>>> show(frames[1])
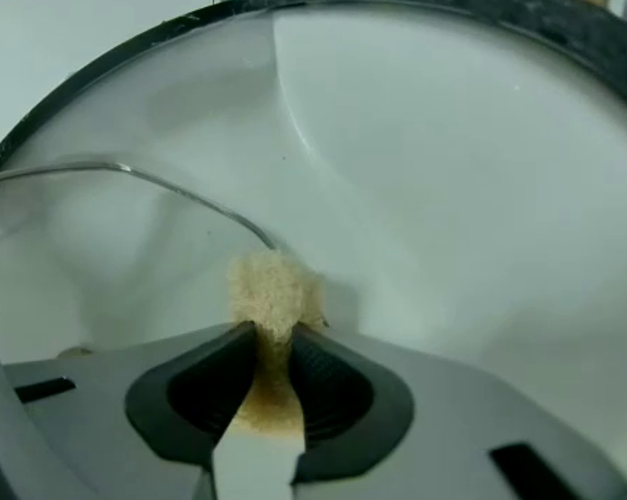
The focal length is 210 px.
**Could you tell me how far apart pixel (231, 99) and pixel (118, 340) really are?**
From pixel (231, 99) to pixel (118, 340) it is 8 in.

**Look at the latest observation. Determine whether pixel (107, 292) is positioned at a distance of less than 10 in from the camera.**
Yes

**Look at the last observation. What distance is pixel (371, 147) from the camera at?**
The depth of pixel (371, 147) is 5 in.

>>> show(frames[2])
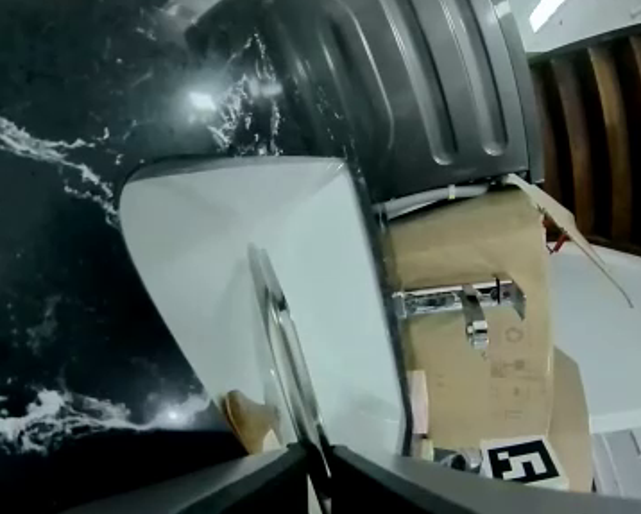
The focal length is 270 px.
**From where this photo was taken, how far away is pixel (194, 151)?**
The distance between the lens and pixel (194, 151) is 3 in.

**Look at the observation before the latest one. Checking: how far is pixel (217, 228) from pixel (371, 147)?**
A straight line from pixel (217, 228) to pixel (371, 147) would be 5 in long.

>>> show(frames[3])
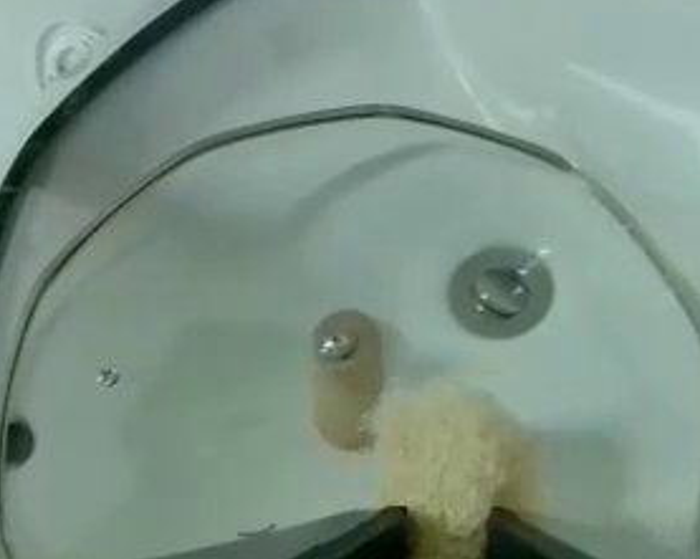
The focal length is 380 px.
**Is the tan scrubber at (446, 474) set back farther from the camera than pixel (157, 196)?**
No

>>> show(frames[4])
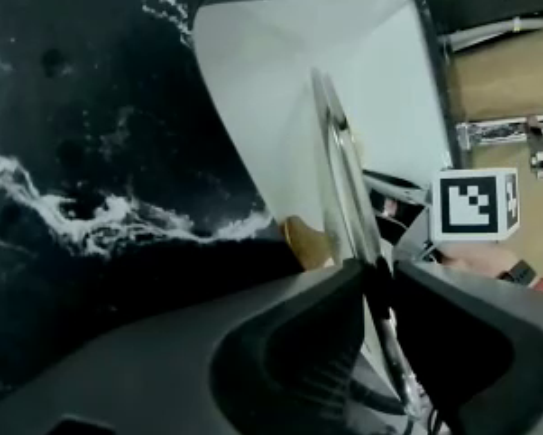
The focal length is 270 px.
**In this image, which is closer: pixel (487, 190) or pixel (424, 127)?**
Measured from the camera, the closer of pixel (487, 190) and pixel (424, 127) is pixel (487, 190).

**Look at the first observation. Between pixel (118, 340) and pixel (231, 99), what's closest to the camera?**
For pixel (118, 340) versus pixel (231, 99), closer to the camera is pixel (118, 340).

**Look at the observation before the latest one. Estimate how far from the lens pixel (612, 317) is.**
The depth of pixel (612, 317) is 7 in.

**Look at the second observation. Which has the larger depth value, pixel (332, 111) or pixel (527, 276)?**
Looking at pixel (332, 111) and pixel (527, 276), the one further back is pixel (527, 276).

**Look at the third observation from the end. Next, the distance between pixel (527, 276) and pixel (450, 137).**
The distance of pixel (527, 276) from pixel (450, 137) is about 11 in.

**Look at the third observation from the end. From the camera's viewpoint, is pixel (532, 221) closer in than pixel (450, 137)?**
Yes

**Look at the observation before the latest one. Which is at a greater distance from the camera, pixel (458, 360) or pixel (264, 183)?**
Ranking pixel (458, 360) and pixel (264, 183) by depth, the farther comes out as pixel (264, 183).

